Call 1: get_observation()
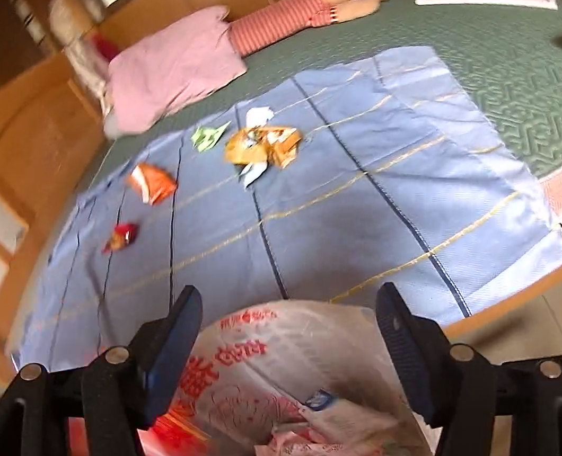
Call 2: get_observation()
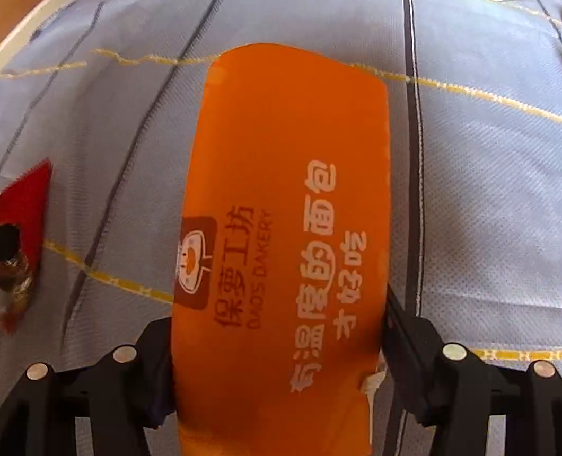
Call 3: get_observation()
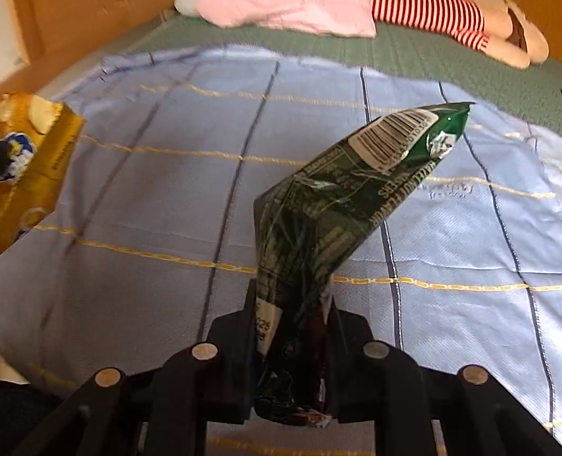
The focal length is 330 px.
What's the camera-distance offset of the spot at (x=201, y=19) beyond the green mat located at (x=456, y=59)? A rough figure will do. 14 cm
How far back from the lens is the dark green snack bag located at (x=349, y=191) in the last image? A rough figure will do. 9 cm
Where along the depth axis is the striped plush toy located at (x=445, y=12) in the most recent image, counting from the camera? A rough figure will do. 78 cm
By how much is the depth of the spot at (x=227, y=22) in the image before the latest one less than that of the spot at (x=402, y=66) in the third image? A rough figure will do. 41 cm
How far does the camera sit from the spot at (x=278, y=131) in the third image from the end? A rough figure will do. 53 cm
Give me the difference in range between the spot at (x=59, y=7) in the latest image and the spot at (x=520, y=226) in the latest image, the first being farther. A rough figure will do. 12 cm
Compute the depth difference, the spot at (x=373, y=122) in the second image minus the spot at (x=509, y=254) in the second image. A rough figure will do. -4 cm
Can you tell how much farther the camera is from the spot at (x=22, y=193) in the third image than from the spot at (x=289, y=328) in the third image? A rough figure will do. 4 cm
